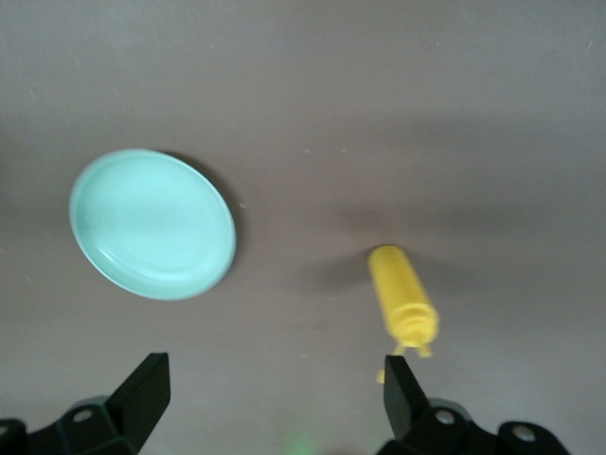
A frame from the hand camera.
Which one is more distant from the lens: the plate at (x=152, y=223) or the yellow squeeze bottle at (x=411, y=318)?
The plate
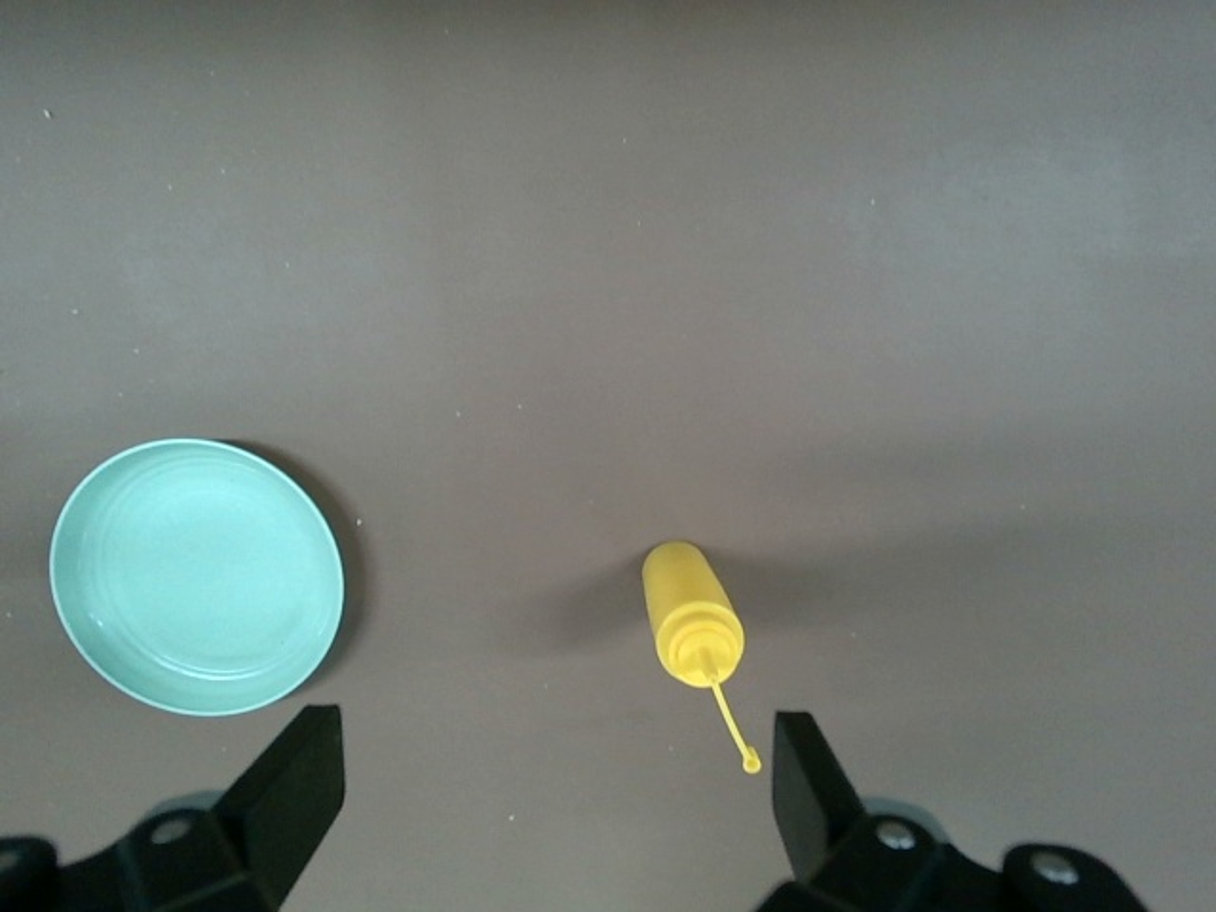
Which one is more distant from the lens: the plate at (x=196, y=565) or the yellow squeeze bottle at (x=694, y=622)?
The plate
